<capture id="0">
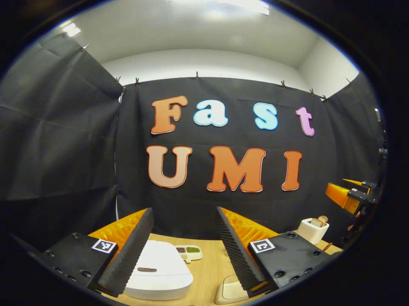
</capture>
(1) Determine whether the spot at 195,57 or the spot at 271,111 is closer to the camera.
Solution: Out of the spot at 195,57 and the spot at 271,111, closest to the camera is the spot at 271,111.
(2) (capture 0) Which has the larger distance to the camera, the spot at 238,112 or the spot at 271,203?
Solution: Seen from the camera, of the spot at 238,112 and the spot at 271,203 the further one is the spot at 238,112.
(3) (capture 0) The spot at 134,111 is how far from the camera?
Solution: Seen from the camera, the spot at 134,111 lies at a depth of 100.1 centimeters.
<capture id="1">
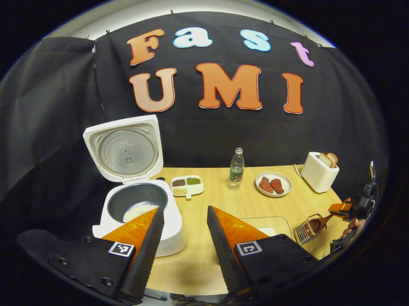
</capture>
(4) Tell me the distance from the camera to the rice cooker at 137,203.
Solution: The rice cooker at 137,203 appears at a camera distance of 44.9 centimeters.
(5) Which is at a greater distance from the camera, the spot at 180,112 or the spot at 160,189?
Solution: Of the two, the spot at 180,112 and the spot at 160,189, the farther is the spot at 180,112.
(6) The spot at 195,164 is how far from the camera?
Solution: The range from the camera to the spot at 195,164 is 92.9 centimeters.
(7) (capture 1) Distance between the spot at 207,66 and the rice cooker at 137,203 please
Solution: The distance separating the spot at 207,66 and the rice cooker at 137,203 is roughly 82.9 centimeters.
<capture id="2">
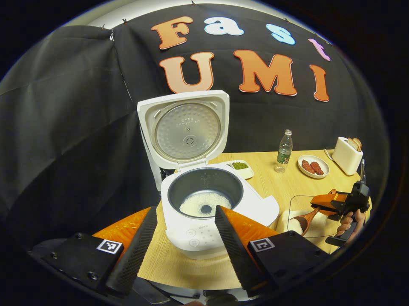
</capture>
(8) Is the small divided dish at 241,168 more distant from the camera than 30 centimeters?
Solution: yep
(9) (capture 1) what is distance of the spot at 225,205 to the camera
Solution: The spot at 225,205 is at a depth of 53.2 centimeters.
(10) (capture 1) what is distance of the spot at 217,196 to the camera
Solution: Looking through the camera, the spot at 217,196 is about 59.0 centimeters away.
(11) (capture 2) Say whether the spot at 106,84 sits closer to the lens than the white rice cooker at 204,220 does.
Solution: nope
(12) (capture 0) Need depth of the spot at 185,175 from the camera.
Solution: The spot at 185,175 sits 86.0 centimeters from the camera.
